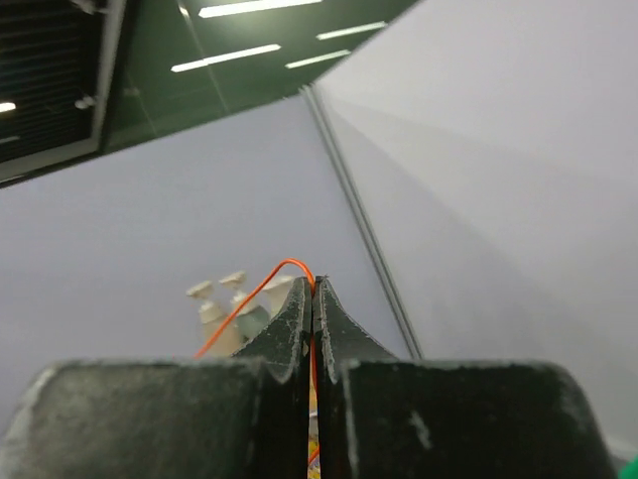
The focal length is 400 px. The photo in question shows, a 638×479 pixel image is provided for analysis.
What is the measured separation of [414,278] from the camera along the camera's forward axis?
106.2 cm

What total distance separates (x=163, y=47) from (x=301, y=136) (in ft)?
7.221

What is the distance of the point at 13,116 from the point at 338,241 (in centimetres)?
328.9

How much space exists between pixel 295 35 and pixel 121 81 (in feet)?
4.642

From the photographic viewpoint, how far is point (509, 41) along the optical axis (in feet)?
2.084

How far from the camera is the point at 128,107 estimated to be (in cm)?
341.3

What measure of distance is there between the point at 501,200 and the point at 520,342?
1.091 feet

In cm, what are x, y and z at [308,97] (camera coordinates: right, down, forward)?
(-2.6, -37.4, 103.5)

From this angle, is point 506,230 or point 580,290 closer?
point 580,290

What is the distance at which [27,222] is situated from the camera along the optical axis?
0.766m

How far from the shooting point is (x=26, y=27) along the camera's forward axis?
2.234 metres

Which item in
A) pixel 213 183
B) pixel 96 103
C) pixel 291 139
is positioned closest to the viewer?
pixel 213 183

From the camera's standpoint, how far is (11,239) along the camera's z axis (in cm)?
75.2

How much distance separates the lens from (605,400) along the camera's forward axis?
75.9 cm

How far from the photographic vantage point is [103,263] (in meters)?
0.822

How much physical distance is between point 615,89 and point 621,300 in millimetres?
345

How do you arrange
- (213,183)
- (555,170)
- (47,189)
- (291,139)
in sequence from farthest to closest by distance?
(291,139)
(213,183)
(47,189)
(555,170)

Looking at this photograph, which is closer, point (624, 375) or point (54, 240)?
point (624, 375)

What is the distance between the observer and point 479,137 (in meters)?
0.747

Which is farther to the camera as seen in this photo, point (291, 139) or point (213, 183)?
point (291, 139)

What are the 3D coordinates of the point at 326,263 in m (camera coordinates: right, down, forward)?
(0.019, 0.065, 1.061)

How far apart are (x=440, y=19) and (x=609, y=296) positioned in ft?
1.873

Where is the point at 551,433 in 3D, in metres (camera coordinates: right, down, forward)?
(0.018, 0.015, 0.031)
